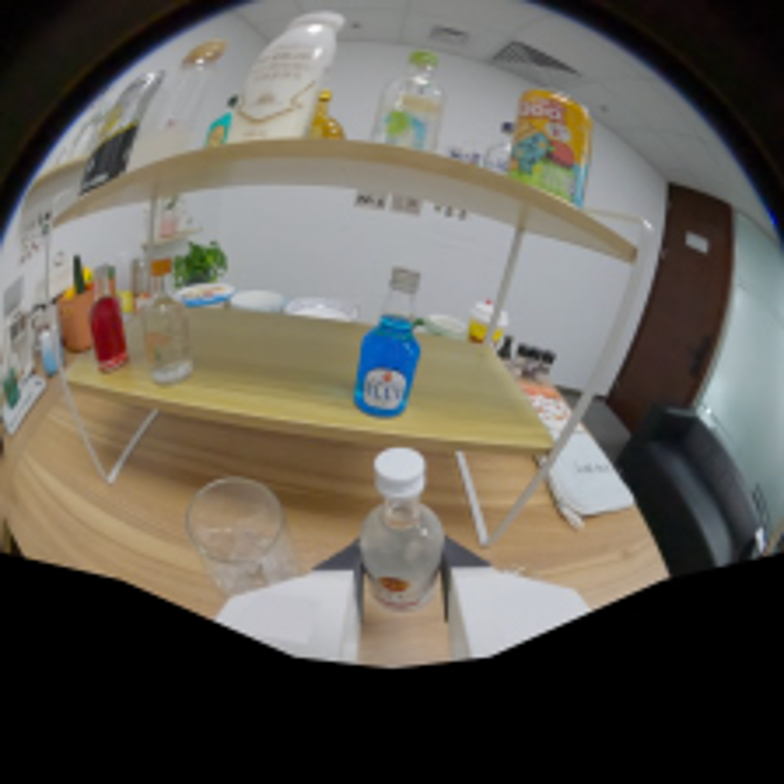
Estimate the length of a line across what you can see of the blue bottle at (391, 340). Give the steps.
Actual size ≈ 9.6 cm
Opposite edges: (379, 415), (404, 270)
Size in the image = sqrt((404 - 379)^2 + (415 - 270)^2) = 147 px
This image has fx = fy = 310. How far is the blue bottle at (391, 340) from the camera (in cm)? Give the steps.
Depth = focal length * actual size / size in the image = 310 * 9.6 / 147 = 20.2 cm
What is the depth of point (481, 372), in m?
0.31
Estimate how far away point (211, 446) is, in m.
0.35
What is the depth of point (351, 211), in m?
1.63
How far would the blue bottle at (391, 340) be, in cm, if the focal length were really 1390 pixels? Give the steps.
Depth = focal length * actual size / size in the image = 1390 * 9.6 / 147 = 90.8 cm
